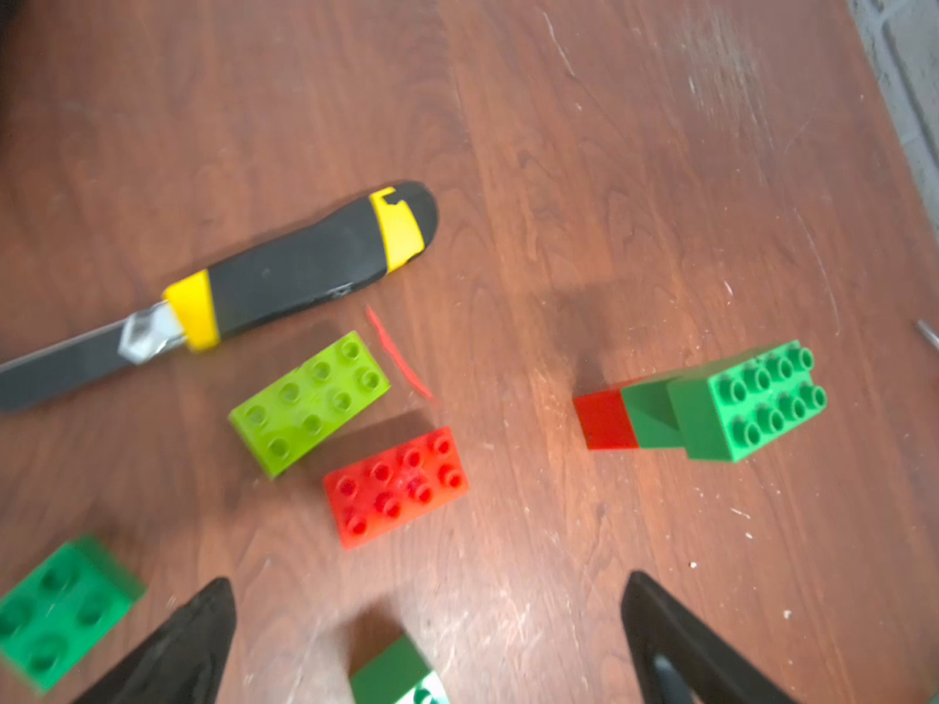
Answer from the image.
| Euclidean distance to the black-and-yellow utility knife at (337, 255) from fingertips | 148 millimetres |
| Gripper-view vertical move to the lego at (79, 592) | down |
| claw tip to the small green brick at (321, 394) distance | 103 millimetres |
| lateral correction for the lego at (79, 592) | left |
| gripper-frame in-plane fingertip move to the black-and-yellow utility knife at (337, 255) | left 47 millimetres and up 44 millimetres |
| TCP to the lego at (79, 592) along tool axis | 27 millimetres |
